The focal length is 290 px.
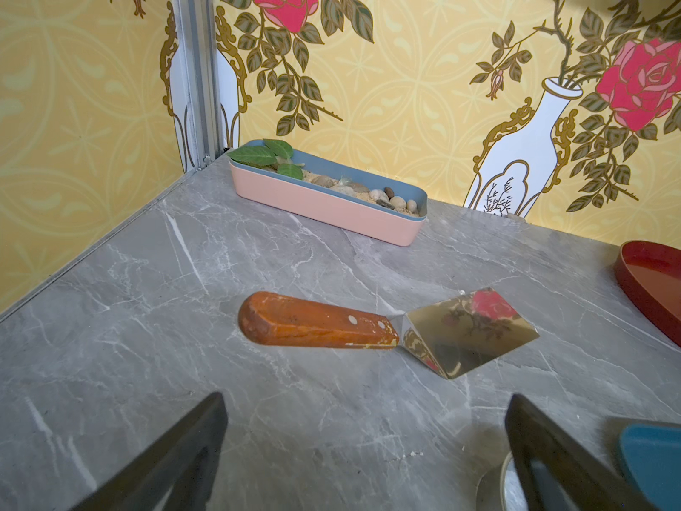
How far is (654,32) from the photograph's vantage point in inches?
13.84

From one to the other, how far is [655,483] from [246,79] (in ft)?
2.053

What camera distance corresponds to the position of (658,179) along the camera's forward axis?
45.4 centimetres

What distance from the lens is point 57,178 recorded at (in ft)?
0.958

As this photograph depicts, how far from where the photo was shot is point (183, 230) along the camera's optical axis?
0.325 metres

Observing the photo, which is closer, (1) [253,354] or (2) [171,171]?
(1) [253,354]

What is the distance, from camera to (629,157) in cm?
44.2

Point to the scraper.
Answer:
(393, 331)

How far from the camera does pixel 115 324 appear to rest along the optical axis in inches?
9.18

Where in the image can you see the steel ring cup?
(492, 482)

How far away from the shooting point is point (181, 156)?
468 mm

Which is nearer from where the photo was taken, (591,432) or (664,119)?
(591,432)

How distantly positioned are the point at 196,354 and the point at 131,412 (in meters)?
0.046

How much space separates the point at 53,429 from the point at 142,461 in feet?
0.555

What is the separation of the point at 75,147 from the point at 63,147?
1.3cm

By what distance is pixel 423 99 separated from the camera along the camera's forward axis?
44.0cm

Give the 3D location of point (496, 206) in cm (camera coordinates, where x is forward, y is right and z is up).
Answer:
(52.3, 30.0, 8.9)

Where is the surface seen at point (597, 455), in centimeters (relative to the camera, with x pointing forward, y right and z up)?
(20.7, 19.8, -14.4)
